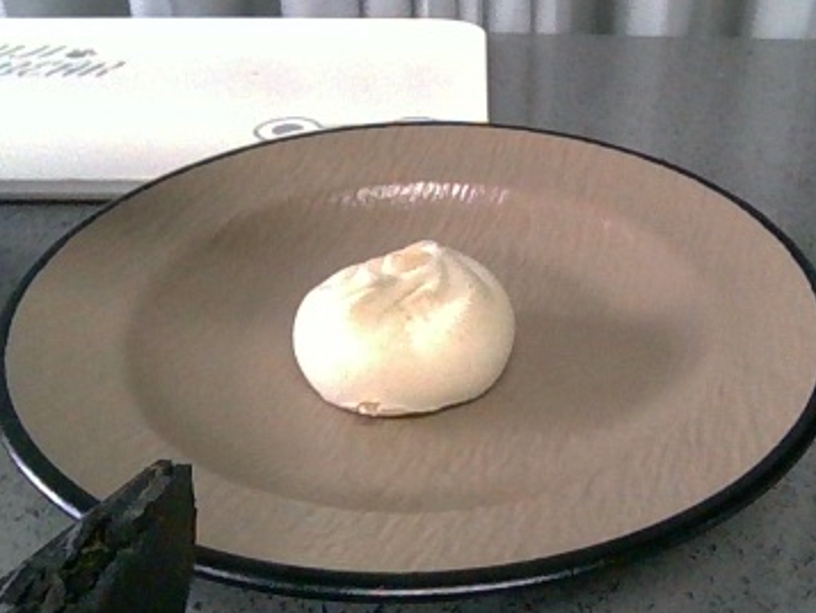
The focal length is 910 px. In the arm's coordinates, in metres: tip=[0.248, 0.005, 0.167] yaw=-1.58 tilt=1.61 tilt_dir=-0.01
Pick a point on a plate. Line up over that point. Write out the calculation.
Plate: at (668, 383)
Where the gripper would land: below the picture
Gap right in the picture ≈ 0.043 m
Gap up in the picture ≈ 0.128 m
Picture right, in the arm's axes = (cos(yaw), sin(yaw)) = (cos(-1.58), sin(-1.58)) = (-0.009, -1.000)
Picture up, in the arm's axes = (-sin(yaw), cos(yaw)) = (1.000, -0.009)
Move = gap right · picture right + gap up · picture up = 0.043 · (-0.009, -1.000) + 0.128 · (1.000, -0.009) = (0.128, -0.044) m
New position = tip + move = (0.248, 0.005) + (0.128, -0.044) = (0.376, -0.039) m
Distance to move = √(0.128² + (-0.044)²) = 0.135 m
Lined up before the move (within 0.02 m)? 0.135 ≥ 0.02, so no
